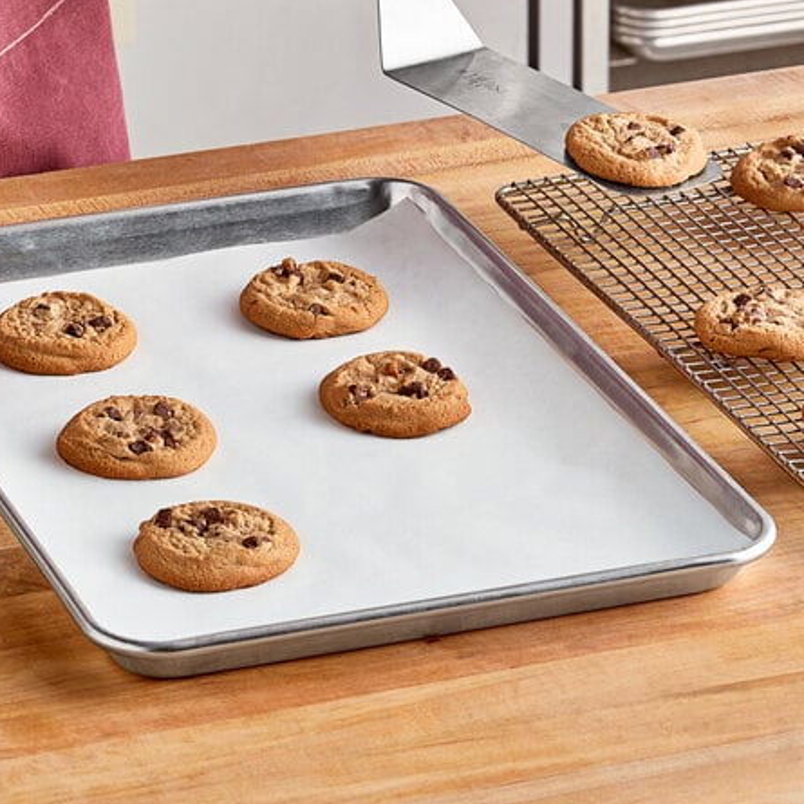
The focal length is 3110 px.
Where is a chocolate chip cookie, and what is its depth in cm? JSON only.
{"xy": [215, 546], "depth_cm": 150.6}
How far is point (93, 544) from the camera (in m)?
1.557
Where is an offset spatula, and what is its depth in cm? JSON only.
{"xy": [452, 40], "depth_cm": 184.4}
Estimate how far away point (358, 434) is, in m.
1.643
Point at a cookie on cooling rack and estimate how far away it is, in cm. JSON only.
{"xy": [636, 149], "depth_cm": 178.5}
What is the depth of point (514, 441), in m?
1.623
